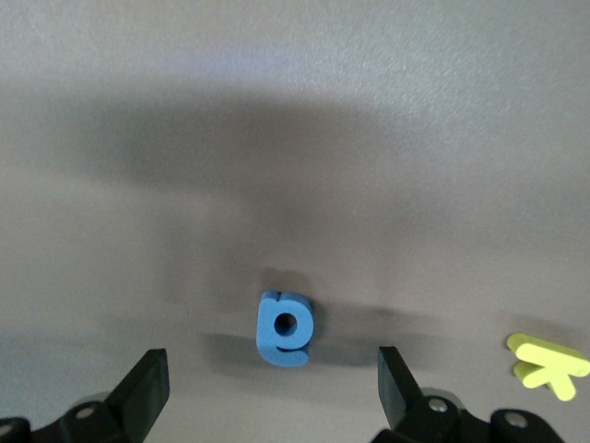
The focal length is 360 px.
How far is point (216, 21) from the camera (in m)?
0.119
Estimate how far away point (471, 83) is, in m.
0.121
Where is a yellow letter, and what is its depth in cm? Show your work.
Pixel: (548, 365)
Edges: (537, 386), (553, 342)
Apparent size = sqrt((553 - 537)**2 + (386 - 342)**2) = 47 px
Actual size ~ 2.0 cm
Depth = focal length * actual size / apparent size = 360 * 2.0 / 47 = 15.3 cm
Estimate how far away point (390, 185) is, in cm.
13.3
